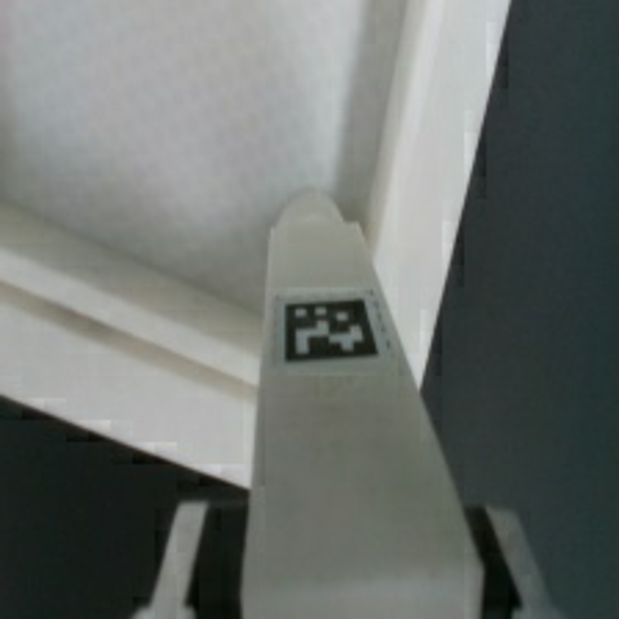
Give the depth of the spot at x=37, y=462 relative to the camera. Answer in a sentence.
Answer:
Its depth is about 191 millimeters.
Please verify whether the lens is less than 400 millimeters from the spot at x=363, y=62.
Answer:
Yep.
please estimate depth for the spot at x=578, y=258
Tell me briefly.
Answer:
Estimated at 190 millimeters.
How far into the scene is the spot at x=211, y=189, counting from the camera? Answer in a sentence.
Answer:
It's 171 millimeters away.
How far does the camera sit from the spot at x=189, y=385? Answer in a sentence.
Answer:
It's roughly 159 millimeters from the lens.
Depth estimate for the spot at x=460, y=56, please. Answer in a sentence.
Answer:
It's roughly 143 millimeters from the lens.
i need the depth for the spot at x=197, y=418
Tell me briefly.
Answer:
Around 161 millimeters.
